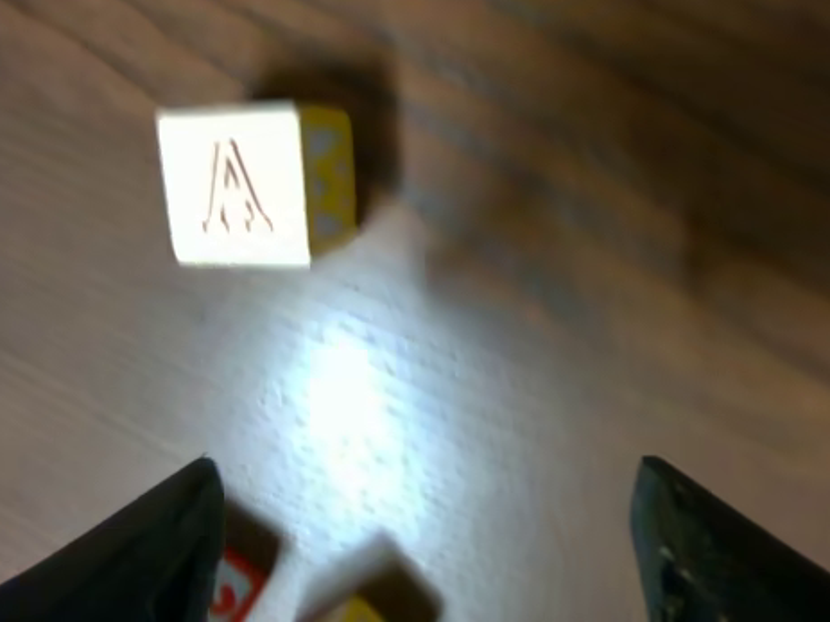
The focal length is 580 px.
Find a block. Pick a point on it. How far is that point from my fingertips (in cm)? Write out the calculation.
Where the fingertips would meet: pixel (418, 510), depth ≈ 9.5 cm
Block: pixel (259, 183), depth ≈ 11.1 cm
Ahead = object depth − fingertip depth = 11.1 − 9.5 = 1.6 cm
Right of the fingertips ≈ -3.1 cm
Down from the fingertips ≈ -5.7 cm
Straight-line distance = √(ahead² + right² + down²) = √(1.6² + (-3.1)² + (-5.7)²) = 6.7 cm
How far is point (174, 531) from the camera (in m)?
0.088
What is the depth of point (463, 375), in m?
0.144
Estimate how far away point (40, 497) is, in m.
0.184
